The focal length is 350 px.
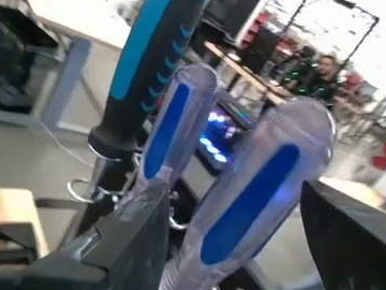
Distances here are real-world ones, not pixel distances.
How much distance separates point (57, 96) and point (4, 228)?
1.647 m

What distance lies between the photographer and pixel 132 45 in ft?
0.662

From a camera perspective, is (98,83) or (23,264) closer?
(23,264)

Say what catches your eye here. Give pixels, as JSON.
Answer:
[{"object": "clear screwdriver", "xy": [242, 207]}]

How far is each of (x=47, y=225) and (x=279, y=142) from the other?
5.696 feet

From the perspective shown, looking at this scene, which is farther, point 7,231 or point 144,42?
point 7,231

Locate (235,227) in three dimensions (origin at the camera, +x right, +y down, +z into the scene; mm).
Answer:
(14, 27, 117)

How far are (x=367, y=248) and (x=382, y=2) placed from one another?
5099 mm

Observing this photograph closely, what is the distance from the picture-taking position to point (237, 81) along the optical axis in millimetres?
3572

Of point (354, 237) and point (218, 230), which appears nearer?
point (354, 237)

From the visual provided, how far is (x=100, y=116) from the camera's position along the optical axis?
2768 millimetres

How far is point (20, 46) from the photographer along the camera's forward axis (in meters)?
1.989

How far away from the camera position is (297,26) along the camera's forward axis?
3.773 meters

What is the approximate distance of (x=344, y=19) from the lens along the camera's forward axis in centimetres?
347.2

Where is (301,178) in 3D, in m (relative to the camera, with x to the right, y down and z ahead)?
(0.032, 0.010, 0.102)

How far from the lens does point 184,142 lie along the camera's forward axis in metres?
0.163

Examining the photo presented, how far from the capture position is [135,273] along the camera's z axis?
76 mm

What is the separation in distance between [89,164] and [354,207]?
2.207 meters
